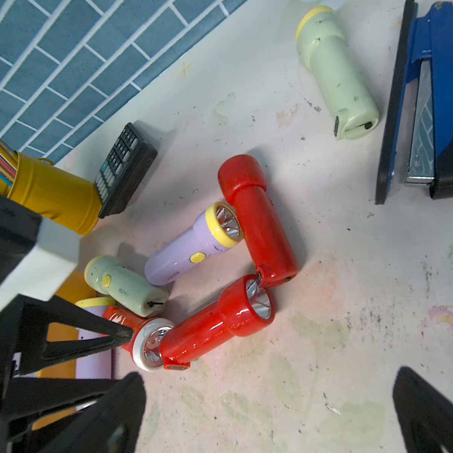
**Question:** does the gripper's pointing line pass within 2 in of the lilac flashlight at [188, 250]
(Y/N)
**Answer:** N.

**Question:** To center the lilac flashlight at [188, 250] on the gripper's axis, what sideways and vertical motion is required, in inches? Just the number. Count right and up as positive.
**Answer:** -3.1, -1.8

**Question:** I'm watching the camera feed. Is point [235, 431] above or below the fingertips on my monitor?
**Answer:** Below.

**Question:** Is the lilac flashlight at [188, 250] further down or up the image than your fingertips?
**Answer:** Up.

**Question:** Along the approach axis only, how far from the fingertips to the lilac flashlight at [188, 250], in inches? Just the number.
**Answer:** 6.7

